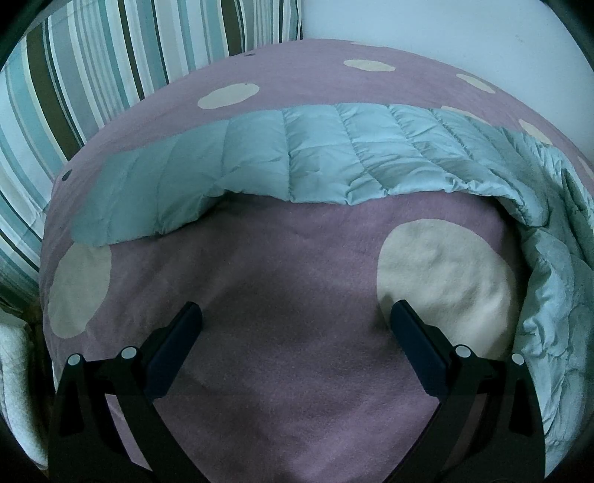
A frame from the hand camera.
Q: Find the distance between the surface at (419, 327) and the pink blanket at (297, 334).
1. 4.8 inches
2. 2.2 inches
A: 2
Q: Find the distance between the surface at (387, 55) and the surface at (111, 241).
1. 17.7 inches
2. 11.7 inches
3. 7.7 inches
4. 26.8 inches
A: 4
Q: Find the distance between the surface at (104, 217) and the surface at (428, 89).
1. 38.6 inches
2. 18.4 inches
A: 2
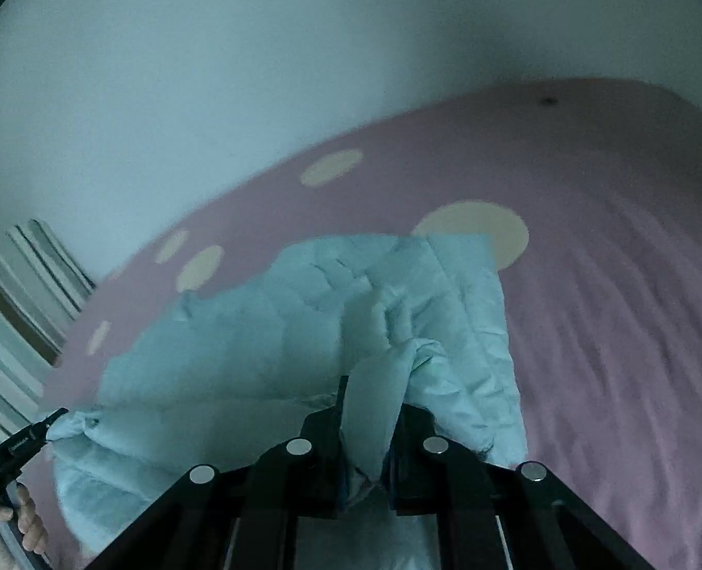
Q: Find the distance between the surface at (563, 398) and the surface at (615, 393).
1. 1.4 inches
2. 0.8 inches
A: 1
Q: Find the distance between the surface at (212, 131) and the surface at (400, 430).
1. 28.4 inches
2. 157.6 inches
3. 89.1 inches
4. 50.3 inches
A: 1
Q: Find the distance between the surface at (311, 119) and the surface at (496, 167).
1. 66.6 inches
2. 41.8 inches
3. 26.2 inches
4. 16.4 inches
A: 4
